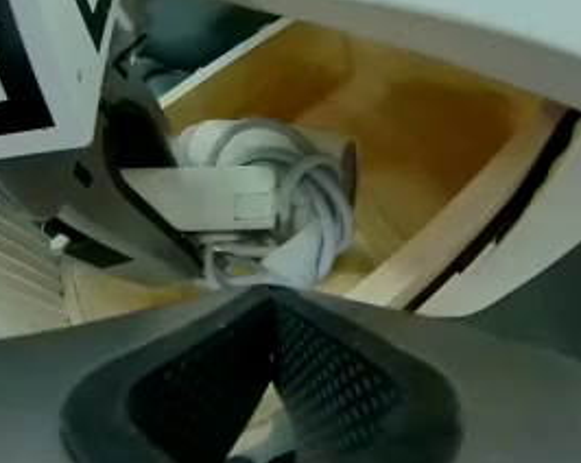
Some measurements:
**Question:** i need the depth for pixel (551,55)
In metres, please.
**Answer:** About 0.032 metres

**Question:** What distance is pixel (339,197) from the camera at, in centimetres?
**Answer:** About 16.0 centimetres

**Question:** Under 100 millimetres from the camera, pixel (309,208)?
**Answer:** No

